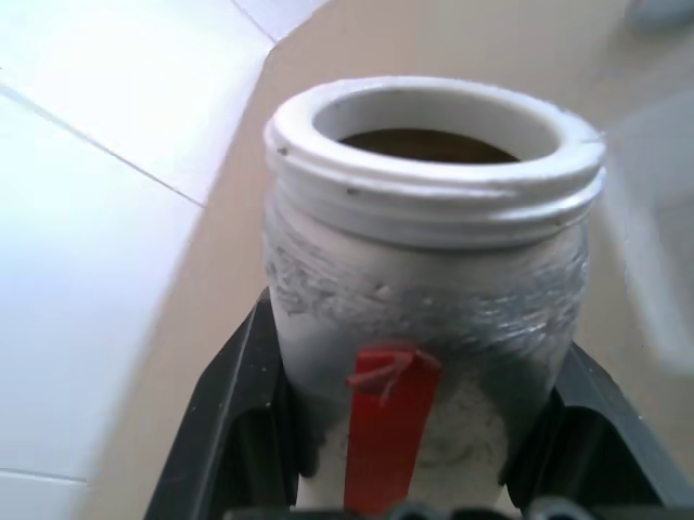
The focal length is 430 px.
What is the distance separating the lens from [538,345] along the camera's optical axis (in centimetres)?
5.6

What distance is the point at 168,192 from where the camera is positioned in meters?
0.66

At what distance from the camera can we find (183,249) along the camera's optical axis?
0.62 meters

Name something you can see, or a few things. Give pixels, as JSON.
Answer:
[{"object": "red label", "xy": [382, 428]}]

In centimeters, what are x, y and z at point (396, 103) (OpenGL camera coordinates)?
(0.7, 2.4, -6.3)

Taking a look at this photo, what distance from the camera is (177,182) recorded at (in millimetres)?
668

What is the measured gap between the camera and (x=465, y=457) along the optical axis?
0.201ft

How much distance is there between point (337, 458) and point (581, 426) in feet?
0.12

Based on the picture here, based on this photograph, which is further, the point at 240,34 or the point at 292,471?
the point at 240,34

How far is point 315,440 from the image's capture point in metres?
0.07

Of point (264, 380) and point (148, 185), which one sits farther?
point (148, 185)

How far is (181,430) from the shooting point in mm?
58

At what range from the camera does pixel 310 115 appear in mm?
58

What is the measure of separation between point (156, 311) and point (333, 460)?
557 mm

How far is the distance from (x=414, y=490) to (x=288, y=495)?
20 mm

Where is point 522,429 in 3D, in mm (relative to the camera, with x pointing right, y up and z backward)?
(26, -25, -62)

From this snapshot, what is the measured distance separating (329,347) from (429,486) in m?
0.03

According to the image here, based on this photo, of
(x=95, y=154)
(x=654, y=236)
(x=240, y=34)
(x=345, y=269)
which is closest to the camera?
(x=345, y=269)
